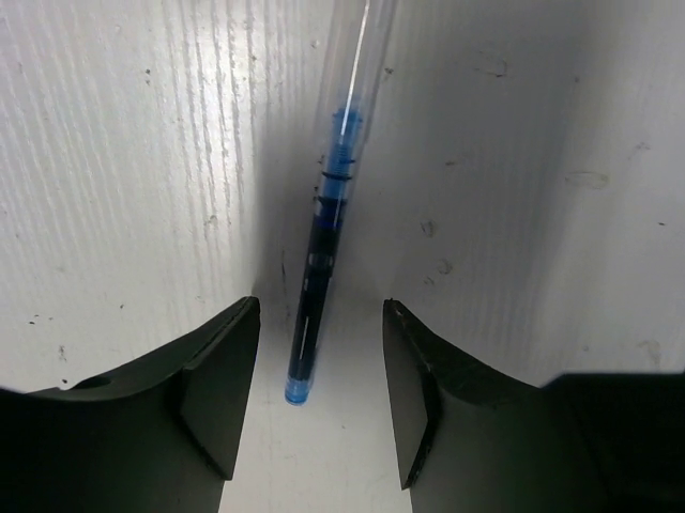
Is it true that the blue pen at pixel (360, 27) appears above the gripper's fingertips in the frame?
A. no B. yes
B
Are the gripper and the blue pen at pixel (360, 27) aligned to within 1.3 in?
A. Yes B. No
B
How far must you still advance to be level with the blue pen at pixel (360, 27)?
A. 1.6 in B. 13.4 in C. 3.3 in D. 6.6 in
A
